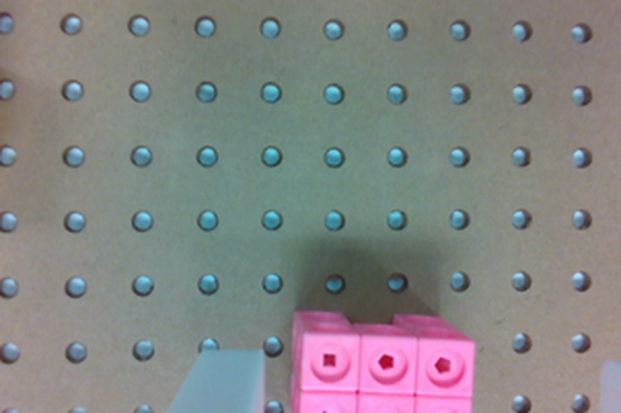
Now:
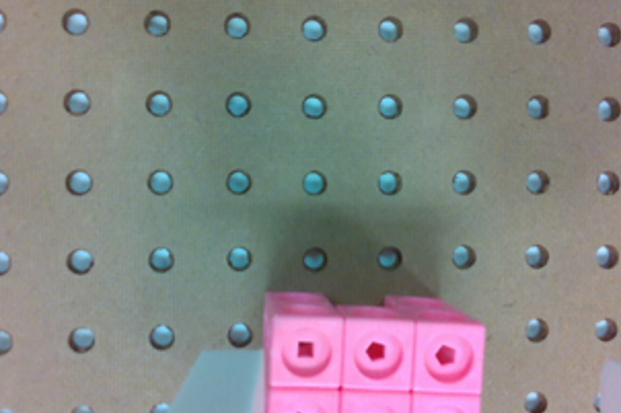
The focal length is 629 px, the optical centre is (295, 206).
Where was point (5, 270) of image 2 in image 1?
[81, 293]
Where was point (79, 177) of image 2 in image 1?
[142, 217]
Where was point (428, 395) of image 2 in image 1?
[429, 397]
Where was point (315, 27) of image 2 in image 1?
[335, 92]
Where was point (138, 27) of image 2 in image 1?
[191, 95]
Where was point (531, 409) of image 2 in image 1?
[518, 410]
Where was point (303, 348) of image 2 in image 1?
[327, 359]
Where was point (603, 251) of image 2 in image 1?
[578, 277]
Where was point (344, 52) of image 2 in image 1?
[359, 112]
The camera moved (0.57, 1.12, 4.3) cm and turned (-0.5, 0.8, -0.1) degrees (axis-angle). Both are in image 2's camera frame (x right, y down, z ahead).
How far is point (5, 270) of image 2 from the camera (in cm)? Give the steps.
Same point in image 1: (81, 293)
Lens distortion: small
Without the rotation = (81, 293) rotated by (0.5, -0.8, 0.1) degrees = (71, 287)
Parallax in x = 71 - 5 = 66 px
Pixels from centre = 71 - 295 = -224 px
Depth = (focal length × move right - pixels from centre × move ahead) / parallax = (629 × 0.57 - (-224) × 4.3) / 66 = (358.53 - (-963.2)) / 66 = 1321.73 / 66 = 20.0 cm
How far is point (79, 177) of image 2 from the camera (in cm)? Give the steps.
Same point in image 1: (142, 217)
Lens distortion: small
Without the rotation = (142, 217) rotated by (0.5, -0.8, 0.1) degrees = (133, 211)
Parallax in x = 133 - 79 = 54 px
Pixels from centre = 133 - 295 = -162 px
Depth = (focal length × move right - pixels from centre × move ahead) / parallax = (629 × 0.57 - (-162) × 4.3) / 54 = (358.53 - (-696.6)) / 54 = 1055.13 / 54 = 19.5 cm
